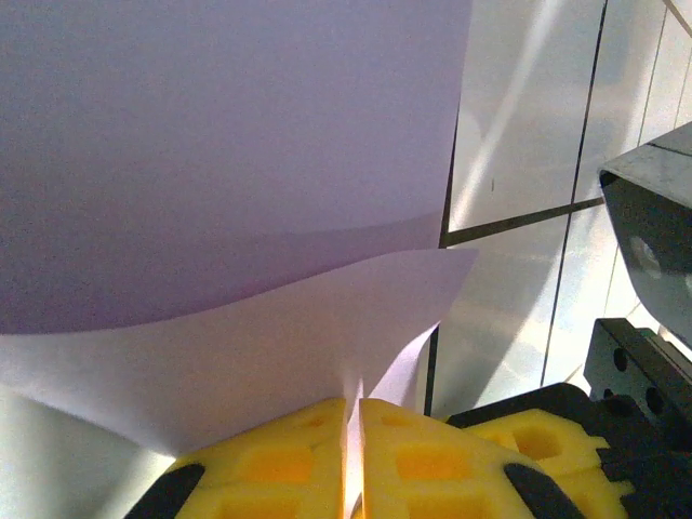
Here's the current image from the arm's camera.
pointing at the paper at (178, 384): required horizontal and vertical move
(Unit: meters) left by 0.026 m; up by 0.027 m
